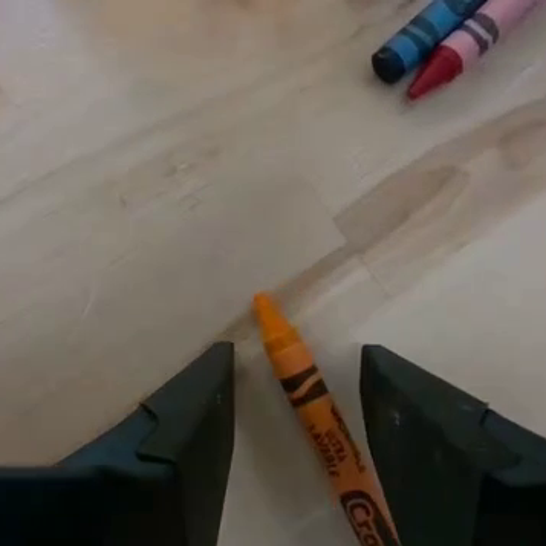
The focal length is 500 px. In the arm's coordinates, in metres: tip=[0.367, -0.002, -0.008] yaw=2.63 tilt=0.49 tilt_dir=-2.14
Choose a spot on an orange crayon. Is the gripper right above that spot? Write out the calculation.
Orange crayon: at (311, 421)
Going straight down, the gripper lands at: (301, 366)
Gap right in the image ≈ 0.001 m
Gap up in the image ≈ -0.011 m
Image right, in the arm's axes = (cos(yaw), sin(yaw)) = (cos(2.63), sin(2.63)) = (-0.872, 0.490)
Image up, in the arm's axes = (-sin(yaw), cos(yaw)) = (-0.490, -0.872)
Move = gap right · image right + gap up · image up = 0.001 · (-0.872, 0.490) + (-0.011) · (-0.490, -0.872) = (0.005, 0.010) m
New position = tip + move = (0.367, -0.002) + (0.005, 0.010) = (0.372, 0.008) m
Length of the move = √(0.005² + 0.010²) = 0.011 m
Lined up (within 0.02 m)? 0.011 < 0.02, so yes
